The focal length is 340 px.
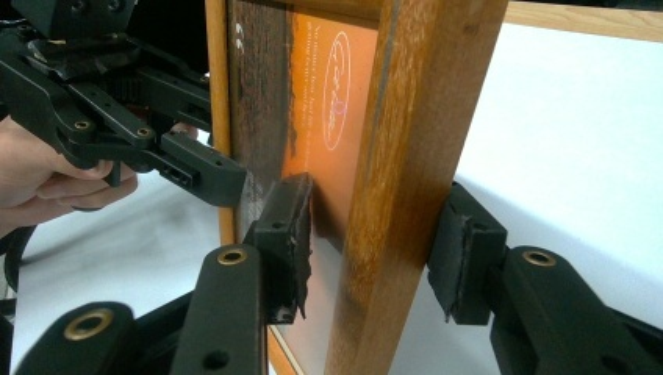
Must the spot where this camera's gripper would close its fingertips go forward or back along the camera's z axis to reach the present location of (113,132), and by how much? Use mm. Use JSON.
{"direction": "forward", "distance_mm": 37}

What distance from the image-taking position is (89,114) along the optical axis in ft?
0.50

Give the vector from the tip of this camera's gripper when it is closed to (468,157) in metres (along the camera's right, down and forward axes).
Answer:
(0.087, -0.028, 0.124)

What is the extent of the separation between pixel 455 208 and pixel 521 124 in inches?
8.00

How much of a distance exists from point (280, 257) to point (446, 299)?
1.58 inches

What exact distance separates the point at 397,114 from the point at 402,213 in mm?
22

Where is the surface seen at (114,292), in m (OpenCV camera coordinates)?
(-0.157, 0.077, 0.245)

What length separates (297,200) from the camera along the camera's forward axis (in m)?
0.09

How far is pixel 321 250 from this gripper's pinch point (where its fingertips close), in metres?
0.02

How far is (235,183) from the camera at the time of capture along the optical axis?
15.0 centimetres

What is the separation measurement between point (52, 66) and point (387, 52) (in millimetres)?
166

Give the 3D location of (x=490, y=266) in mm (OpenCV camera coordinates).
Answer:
(34, 17, 73)

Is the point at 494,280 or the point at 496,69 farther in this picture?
the point at 496,69

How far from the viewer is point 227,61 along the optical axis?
0.493 feet

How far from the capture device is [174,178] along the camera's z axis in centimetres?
15.2

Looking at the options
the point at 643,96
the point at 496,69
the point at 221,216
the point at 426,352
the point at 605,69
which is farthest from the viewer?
the point at 496,69

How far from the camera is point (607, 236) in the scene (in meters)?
0.17

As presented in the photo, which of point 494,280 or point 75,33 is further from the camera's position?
point 75,33

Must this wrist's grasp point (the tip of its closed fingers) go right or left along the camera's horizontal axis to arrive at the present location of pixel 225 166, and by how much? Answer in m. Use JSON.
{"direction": "left", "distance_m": 0.054}

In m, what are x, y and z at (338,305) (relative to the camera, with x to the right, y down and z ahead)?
(0.002, 0.031, 0.089)

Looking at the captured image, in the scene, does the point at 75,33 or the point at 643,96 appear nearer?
the point at 75,33

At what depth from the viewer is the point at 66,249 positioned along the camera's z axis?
0.980ft

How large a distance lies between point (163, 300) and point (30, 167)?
0.11 m

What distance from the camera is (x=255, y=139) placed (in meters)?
0.14

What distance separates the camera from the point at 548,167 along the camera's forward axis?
21.1 centimetres

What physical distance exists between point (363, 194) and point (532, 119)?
225mm

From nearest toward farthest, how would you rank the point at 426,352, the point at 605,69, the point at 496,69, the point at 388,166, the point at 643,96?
the point at 388,166, the point at 426,352, the point at 643,96, the point at 605,69, the point at 496,69
